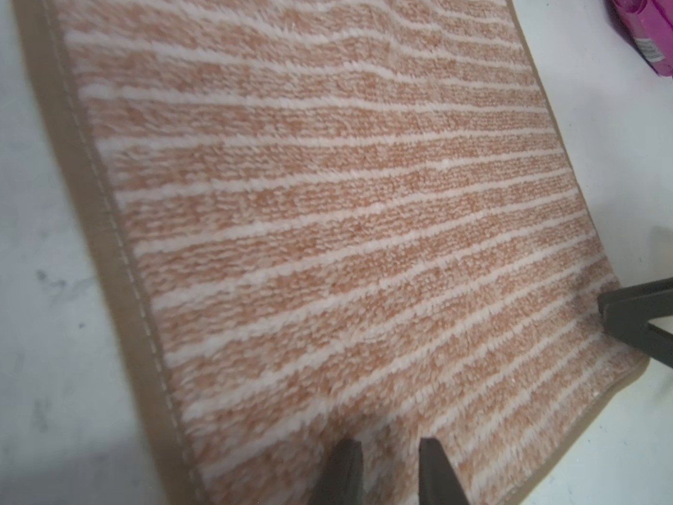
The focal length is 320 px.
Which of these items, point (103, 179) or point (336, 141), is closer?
point (103, 179)

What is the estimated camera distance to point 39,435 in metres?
0.071

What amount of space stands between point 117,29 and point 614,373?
10.54 inches

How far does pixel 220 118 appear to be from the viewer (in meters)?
0.101

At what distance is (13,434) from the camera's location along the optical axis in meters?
0.069

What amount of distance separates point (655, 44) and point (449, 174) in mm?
371

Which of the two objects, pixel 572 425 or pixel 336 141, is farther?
pixel 572 425

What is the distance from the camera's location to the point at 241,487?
8.2cm

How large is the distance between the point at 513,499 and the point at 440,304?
0.250ft

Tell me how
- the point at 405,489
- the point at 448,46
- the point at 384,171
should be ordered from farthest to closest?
the point at 448,46
the point at 384,171
the point at 405,489

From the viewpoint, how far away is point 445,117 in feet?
0.514

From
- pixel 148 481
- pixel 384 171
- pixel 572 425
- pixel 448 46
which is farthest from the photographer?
pixel 448 46

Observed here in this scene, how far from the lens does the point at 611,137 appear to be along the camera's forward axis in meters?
0.269

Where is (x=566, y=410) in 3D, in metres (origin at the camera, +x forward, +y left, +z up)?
(0.151, -0.112, -0.072)

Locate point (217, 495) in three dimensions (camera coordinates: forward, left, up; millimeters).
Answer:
(80, 29, -56)

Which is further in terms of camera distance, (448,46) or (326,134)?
(448,46)

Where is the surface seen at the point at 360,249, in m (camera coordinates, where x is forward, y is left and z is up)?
(0.115, -0.009, 0.001)

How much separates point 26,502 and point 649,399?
295mm

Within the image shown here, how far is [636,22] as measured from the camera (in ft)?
1.012

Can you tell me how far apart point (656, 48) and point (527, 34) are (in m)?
0.225

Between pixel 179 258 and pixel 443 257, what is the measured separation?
0.099 m

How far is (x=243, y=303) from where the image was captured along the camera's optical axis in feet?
0.302

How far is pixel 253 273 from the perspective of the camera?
95 mm
